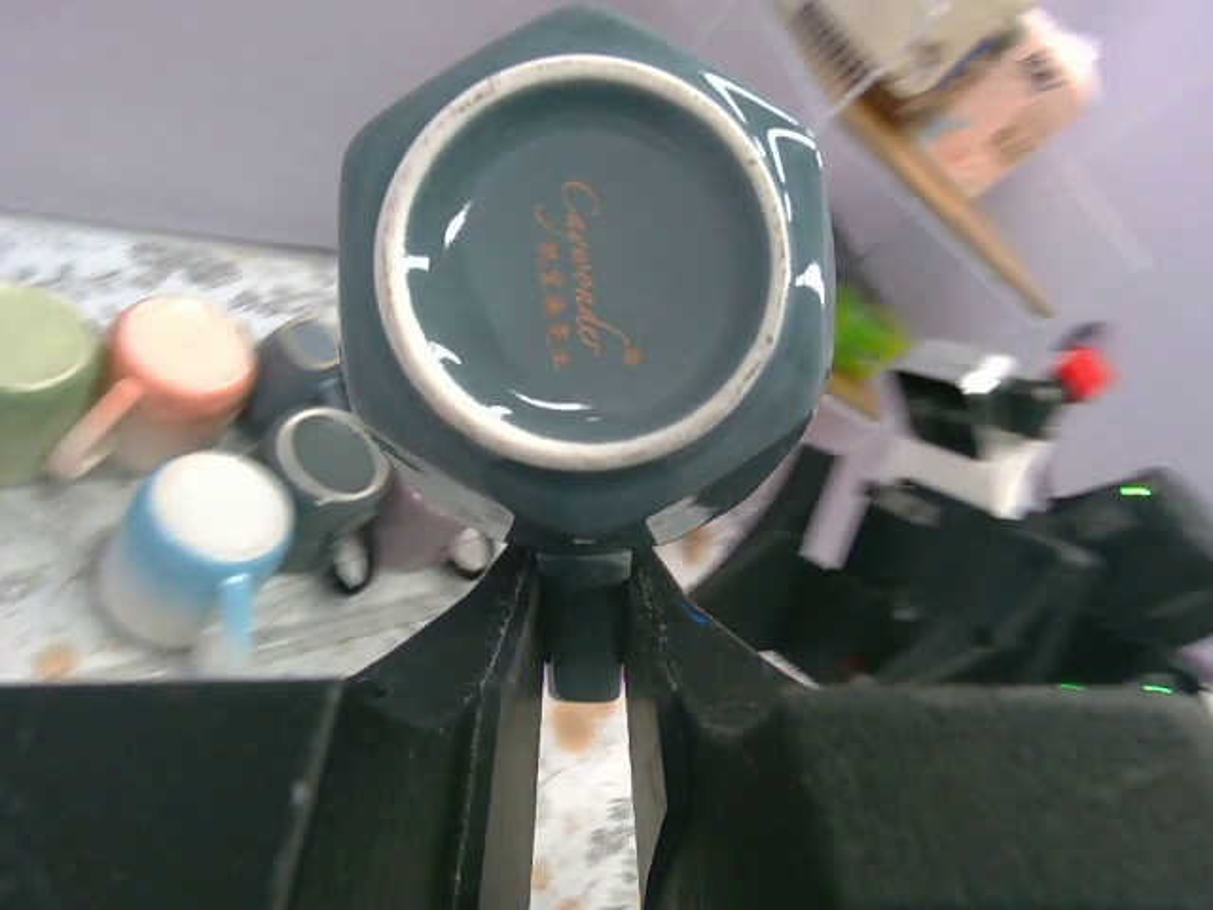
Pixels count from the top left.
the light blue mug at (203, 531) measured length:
12.1 centimetres
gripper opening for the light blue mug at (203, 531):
7.9 centimetres
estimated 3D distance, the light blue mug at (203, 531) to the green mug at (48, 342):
13.4 centimetres
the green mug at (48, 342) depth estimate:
39.7 centimetres
